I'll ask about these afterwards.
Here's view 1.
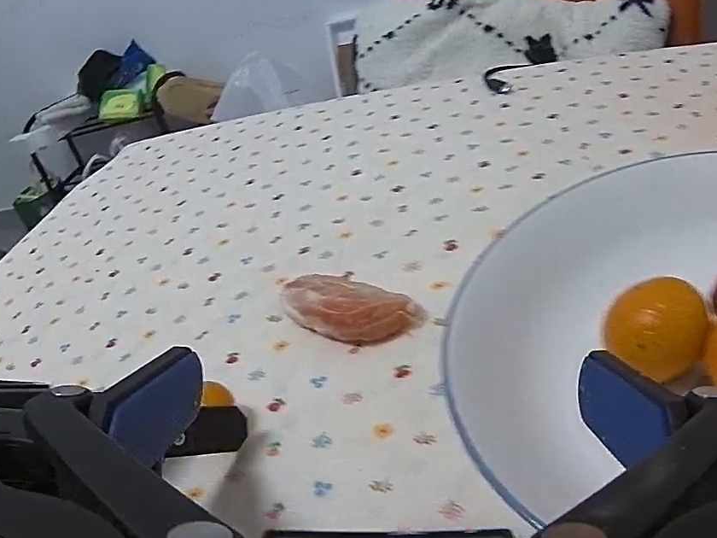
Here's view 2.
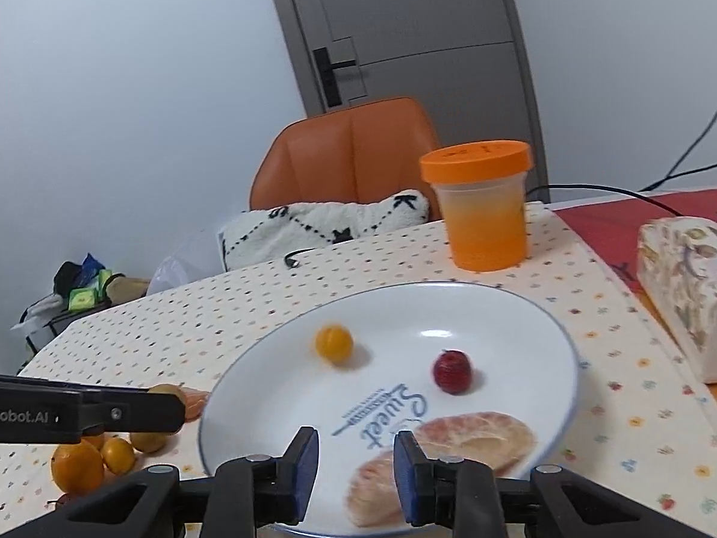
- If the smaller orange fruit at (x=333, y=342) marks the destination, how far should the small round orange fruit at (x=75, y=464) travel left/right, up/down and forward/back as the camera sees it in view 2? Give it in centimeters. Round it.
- right: 17 cm / up: 8 cm / forward: 5 cm
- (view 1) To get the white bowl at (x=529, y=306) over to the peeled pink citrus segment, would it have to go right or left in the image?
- left
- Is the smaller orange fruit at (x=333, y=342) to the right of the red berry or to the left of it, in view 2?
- left
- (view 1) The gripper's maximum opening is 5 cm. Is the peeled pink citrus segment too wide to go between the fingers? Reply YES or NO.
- NO
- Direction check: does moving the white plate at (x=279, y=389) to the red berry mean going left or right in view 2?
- right
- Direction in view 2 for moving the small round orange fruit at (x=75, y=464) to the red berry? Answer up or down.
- up
